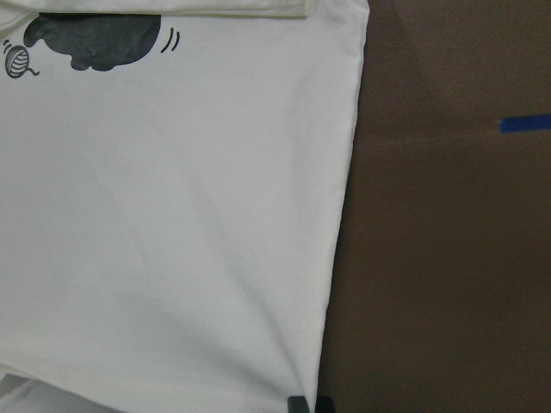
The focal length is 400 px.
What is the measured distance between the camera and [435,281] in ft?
0.905

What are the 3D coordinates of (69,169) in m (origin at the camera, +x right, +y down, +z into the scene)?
(-0.183, -0.031, 0.351)

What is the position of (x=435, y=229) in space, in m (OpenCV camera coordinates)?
(0.109, 0.017, 0.274)

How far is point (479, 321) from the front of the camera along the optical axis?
27.0 centimetres

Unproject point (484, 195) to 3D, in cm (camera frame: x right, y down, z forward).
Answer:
(13.8, -0.6, 26.4)

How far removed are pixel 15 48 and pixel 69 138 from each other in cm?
10.3

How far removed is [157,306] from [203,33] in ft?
0.698

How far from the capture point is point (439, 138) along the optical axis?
11.07 inches

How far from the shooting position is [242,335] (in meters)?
0.261

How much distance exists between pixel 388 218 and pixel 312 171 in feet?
0.209

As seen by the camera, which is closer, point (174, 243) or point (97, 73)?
point (174, 243)

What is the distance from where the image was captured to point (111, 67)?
34.4 centimetres

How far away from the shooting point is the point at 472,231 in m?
0.268

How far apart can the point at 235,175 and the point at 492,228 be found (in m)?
0.182

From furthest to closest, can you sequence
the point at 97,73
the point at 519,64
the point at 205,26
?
the point at 97,73 > the point at 205,26 > the point at 519,64

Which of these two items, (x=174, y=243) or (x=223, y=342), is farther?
(x=174, y=243)

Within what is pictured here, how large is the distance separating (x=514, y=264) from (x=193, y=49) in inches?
11.16

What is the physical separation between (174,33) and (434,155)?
0.223 meters

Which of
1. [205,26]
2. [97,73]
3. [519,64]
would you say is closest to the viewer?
[519,64]

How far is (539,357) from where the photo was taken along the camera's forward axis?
0.261m

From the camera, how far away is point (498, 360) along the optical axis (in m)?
0.269

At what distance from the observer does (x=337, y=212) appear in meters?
0.274
